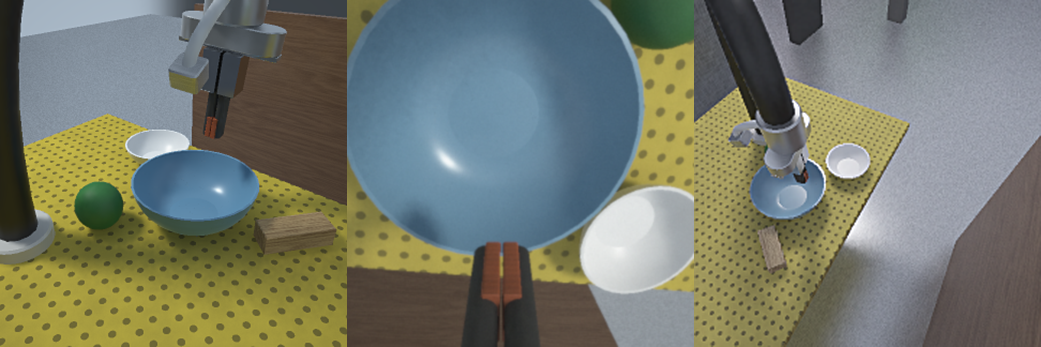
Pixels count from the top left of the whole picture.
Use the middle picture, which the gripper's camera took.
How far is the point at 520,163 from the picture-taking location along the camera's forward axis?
228mm

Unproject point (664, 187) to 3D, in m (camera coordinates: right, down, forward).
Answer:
(0.114, 0.010, 0.225)

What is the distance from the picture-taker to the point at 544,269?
0.960 ft

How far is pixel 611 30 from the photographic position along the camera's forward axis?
0.478 ft

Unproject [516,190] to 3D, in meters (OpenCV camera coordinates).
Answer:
(-0.005, 0.012, 0.226)

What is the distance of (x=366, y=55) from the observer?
0.14m

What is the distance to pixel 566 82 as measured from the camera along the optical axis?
197 millimetres

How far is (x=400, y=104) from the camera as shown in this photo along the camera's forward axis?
6.97 inches

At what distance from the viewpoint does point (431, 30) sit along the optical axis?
0.16 meters

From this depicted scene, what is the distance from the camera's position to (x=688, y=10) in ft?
0.47

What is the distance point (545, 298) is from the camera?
0.73 meters
